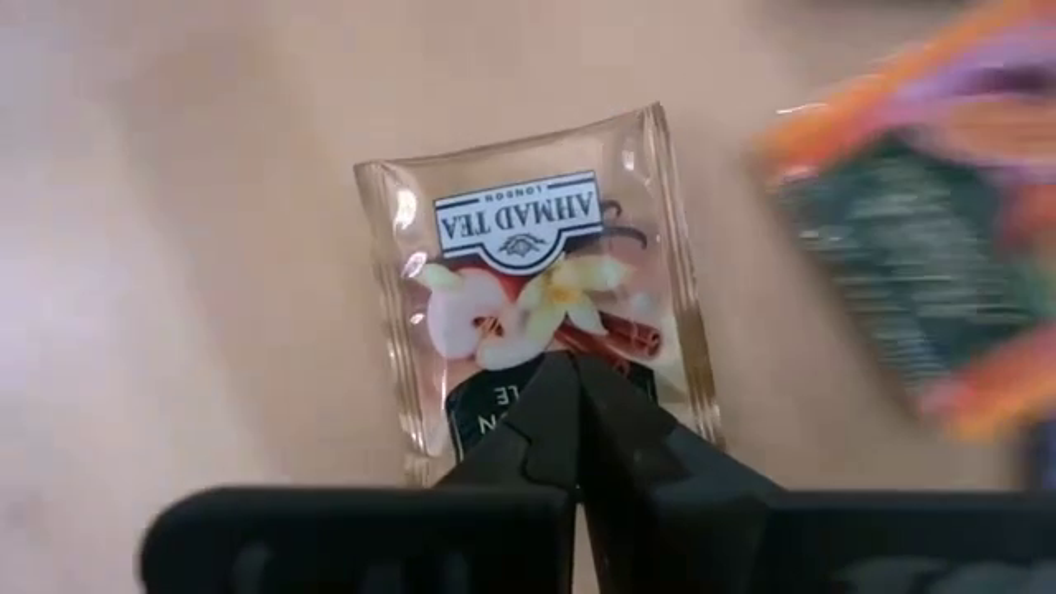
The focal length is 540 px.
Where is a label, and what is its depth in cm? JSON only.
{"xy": [507, 223], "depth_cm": 10.7}
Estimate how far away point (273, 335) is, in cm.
12.1
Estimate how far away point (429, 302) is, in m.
0.109
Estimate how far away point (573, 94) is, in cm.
11.3
